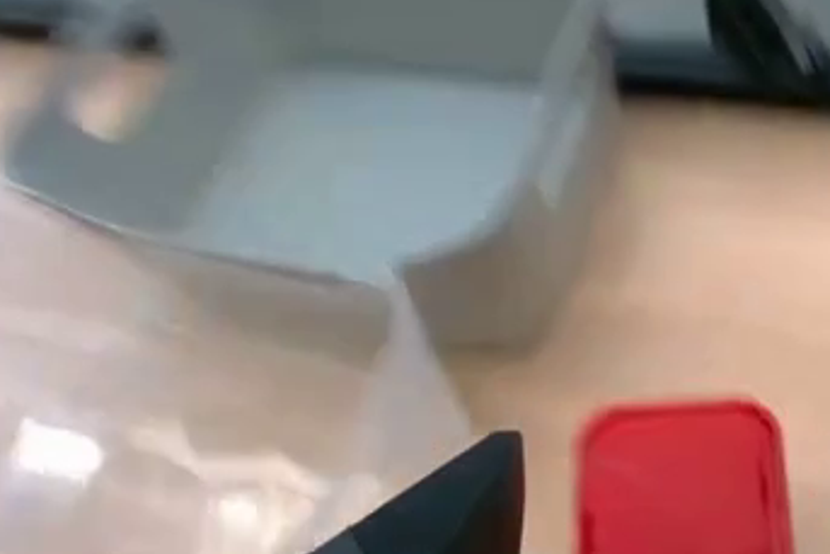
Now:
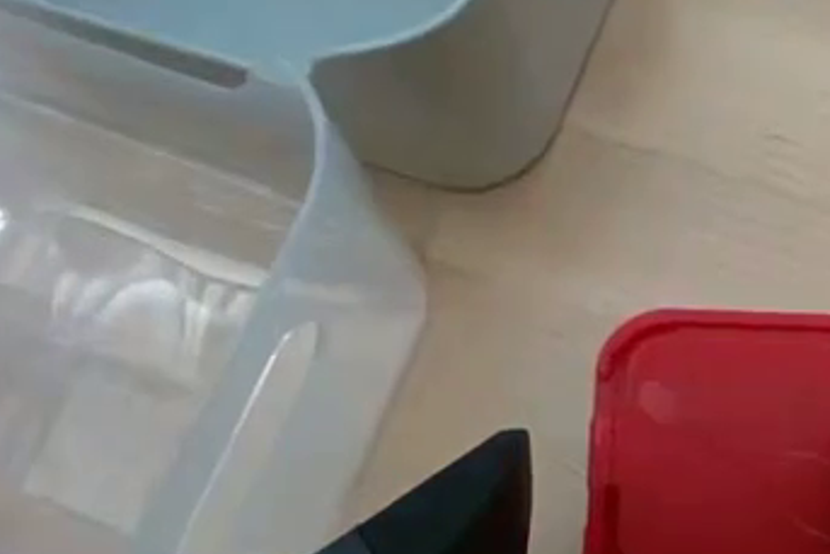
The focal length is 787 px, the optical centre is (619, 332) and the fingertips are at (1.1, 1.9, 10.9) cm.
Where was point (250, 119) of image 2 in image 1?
[343, 315]
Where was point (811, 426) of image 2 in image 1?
[718, 469]
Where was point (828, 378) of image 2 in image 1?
[729, 439]
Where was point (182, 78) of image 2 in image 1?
[300, 286]
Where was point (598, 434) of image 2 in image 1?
[578, 484]
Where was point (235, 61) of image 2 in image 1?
[337, 270]
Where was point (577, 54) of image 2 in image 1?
[573, 249]
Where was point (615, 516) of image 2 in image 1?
[591, 534]
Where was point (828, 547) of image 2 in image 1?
[734, 540]
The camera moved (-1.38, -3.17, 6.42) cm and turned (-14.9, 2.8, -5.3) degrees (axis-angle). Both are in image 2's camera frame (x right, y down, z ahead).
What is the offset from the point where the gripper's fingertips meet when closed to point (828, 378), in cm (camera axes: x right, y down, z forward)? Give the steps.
Same point in image 1: (729, 439)
Lens distortion: small
Corrected for the turn = (729, 439) rotated by (14.9, -2.8, 5.3) degrees = (689, 241)
Disparity in x = 689 - 828 = -139 px
Pixels from centre = 689 - 619 = 70 px
Depth = (focal length * move right - pixels from centre * move ahead) / disparity = (787 * (-1.38) - 70 * 6.42) / (-139) = (-1086.06 - 449.4) / (-139) = -1535.46 / (-139) = 11.0 cm
Right of the camera = (x - centre x) * depth / focal length = (828 - 619) * 11.0 / 787 = 2.9 cm
Down from the camera = (y - centre y) * depth / focal length = (378 - 332) * 11.0 / 787 = 0.6 cm
Offset = (right, down, depth) - fingertips = (2.9, 0.6, 11.0) - (1.1, 1.9, 10.9) = (1.8, -1.3, 0.1) cm
Between the fingers? maybe
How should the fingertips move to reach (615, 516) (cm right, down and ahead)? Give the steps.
Same point in image 1: (591, 534)
Lens distortion: small
Corrected for the turn = (591, 534) rotated by (14.9, -2.8, 5.3) degrees = (545, 321)
Disparity in y = 321 - 516 = -195 px
Pixels from centre = 321 - 332 = -11 px
Depth = (focal length * move down - pixels from centre * move ahead) / disparity = (787 * (-3.17) - (-11) * 6.42) / (-195) = (-2494.79 - (-70.62)) / (-195) = -2424.17 / (-195) = 12.4 cm
Right of the camera = (x - centre x) * depth / focal length = (615 - 619) * 12.4 / 787 = -0.1 cm
Down from the camera = (y - centre y) * depth / focal length = (516 - 332) * 12.4 / 787 = 2.9 cm
Offset = (right, down, depth) - fingertips = (-0.1, 2.9, 12.4) - (1.1, 1.9, 10.9) = (-1.2, 1.0, 1.5) cm
Between the fingers? maybe
